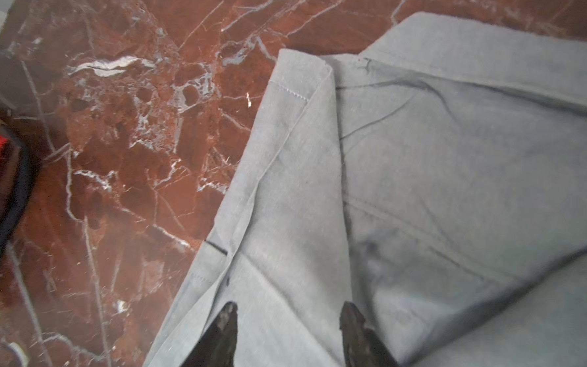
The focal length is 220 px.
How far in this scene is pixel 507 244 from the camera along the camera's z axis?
0.13 metres

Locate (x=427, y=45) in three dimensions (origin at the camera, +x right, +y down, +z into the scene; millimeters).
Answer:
(90, -87, 154)

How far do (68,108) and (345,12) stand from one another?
30.0cm

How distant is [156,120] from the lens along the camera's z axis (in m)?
0.21

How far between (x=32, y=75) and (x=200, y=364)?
1.303ft

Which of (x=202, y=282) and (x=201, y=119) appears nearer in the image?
(x=202, y=282)

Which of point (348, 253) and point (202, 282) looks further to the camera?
point (202, 282)

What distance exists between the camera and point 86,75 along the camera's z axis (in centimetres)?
23.9

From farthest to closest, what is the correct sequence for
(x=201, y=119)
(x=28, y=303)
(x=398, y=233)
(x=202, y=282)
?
1. (x=28, y=303)
2. (x=201, y=119)
3. (x=202, y=282)
4. (x=398, y=233)

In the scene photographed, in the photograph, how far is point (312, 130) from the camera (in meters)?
0.17

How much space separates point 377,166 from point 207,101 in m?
0.15

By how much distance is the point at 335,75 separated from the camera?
0.17m

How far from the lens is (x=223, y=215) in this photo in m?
0.17

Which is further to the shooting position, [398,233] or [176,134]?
[176,134]

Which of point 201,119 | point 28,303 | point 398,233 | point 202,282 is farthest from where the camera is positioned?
point 28,303

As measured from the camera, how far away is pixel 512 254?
130mm

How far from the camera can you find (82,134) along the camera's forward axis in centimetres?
22.8

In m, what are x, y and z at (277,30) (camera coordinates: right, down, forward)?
(-0.014, -0.120, 0.187)

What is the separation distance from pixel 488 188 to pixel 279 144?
135mm

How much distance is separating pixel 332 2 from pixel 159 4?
17.9 cm

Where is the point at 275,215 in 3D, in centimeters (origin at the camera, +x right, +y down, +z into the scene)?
(-1.3, 2.2, 16.2)

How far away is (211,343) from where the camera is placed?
6.9cm

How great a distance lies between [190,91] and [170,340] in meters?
0.20
